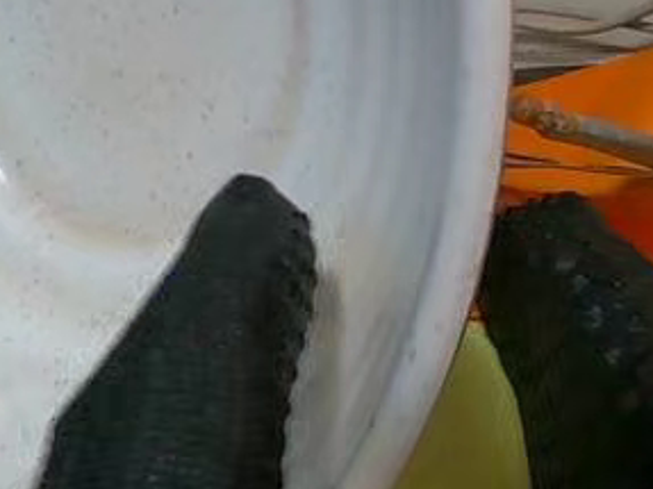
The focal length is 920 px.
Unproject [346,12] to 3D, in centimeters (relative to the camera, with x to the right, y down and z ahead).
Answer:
(0.3, -3.0, 11.7)

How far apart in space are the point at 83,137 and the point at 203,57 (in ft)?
0.117

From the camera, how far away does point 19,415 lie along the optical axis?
0.540 ft

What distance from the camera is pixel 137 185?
0.519ft

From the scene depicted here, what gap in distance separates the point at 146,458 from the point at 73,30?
0.107 m

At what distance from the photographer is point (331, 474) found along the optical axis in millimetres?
89

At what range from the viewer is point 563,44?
0.584m

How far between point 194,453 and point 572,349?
3.2 centimetres

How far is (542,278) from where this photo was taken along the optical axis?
0.081 m

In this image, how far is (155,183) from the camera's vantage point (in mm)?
156

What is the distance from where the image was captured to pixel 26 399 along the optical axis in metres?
0.165

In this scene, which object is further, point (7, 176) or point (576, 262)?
point (7, 176)

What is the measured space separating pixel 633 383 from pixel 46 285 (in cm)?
12.6

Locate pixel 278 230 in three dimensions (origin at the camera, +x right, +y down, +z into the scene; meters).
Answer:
(-0.005, -0.001, 0.090)

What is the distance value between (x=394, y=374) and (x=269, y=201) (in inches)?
0.99

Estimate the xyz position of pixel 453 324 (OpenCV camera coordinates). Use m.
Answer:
(0.010, 0.006, 0.073)

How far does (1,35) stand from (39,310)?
0.165 ft

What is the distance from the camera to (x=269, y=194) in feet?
0.321

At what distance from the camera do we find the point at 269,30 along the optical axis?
0.129 meters
